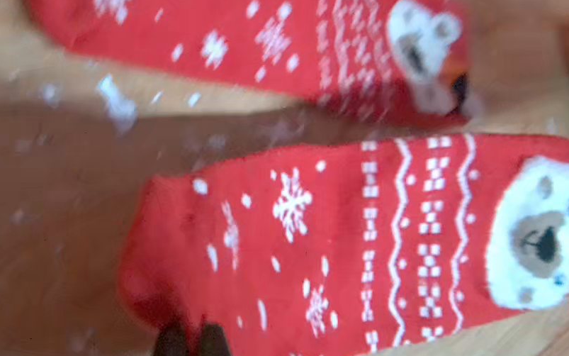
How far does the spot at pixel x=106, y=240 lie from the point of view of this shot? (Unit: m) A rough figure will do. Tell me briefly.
The range from the camera to the spot at pixel x=106, y=240 is 0.16 metres.
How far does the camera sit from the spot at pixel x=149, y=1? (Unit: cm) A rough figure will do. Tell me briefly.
From where the picture was taken, the spot at pixel x=149, y=1 is about 17 centimetres away.
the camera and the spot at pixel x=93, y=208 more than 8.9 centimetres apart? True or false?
True
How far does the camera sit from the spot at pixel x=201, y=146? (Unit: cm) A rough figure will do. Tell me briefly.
In camera coordinates, the spot at pixel x=201, y=146 has a depth of 19 centimetres.
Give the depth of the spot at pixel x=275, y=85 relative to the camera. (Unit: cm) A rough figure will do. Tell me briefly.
The depth of the spot at pixel x=275, y=85 is 21 centimetres.
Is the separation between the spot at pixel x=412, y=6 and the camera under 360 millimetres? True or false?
True
